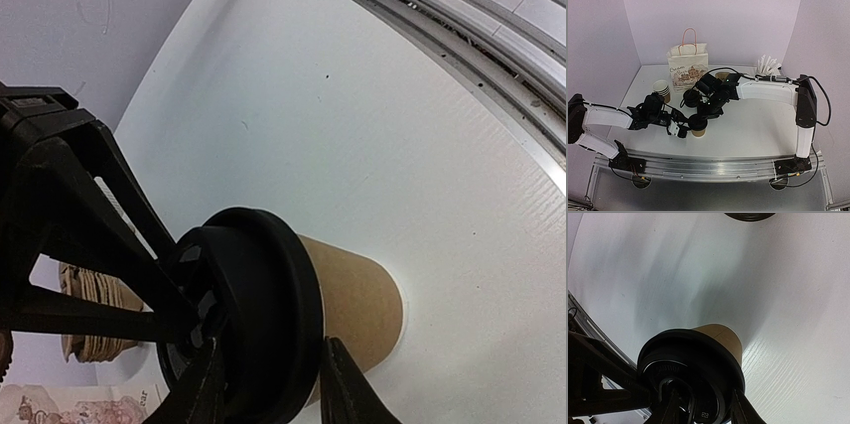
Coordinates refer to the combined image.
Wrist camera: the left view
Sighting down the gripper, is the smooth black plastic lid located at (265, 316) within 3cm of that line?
Yes
